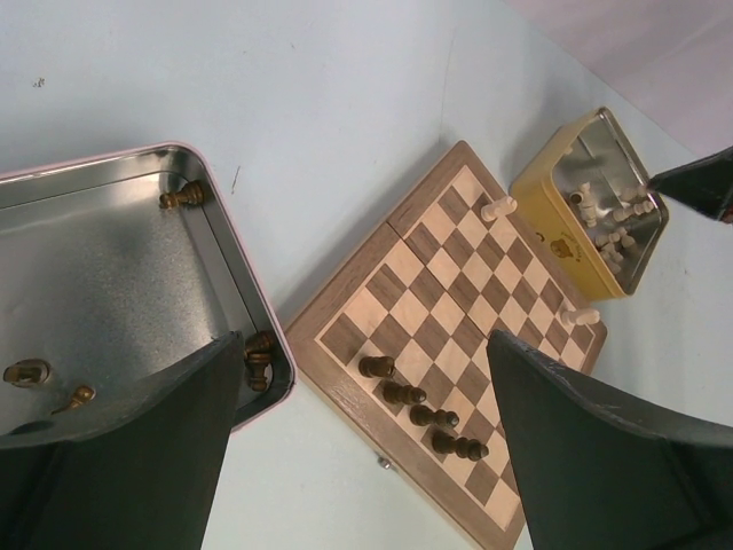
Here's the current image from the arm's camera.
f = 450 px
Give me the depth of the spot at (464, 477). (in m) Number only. 0.382
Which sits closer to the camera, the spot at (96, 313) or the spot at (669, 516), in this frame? spot at (669, 516)
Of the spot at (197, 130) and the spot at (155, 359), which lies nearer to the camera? spot at (155, 359)
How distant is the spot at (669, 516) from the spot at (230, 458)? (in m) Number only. 0.304
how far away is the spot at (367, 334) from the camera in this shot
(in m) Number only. 0.358
